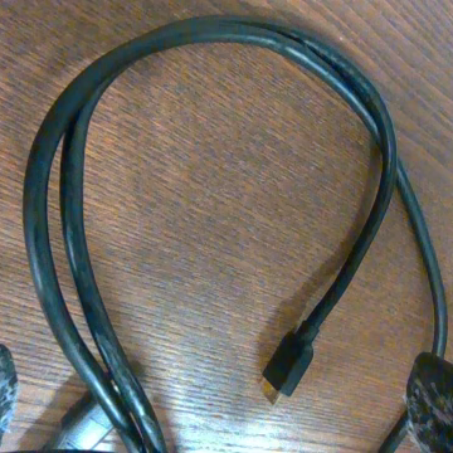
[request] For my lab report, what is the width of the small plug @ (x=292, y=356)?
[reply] ~1.4 centimeters
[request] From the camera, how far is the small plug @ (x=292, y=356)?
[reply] ~16.5 centimeters
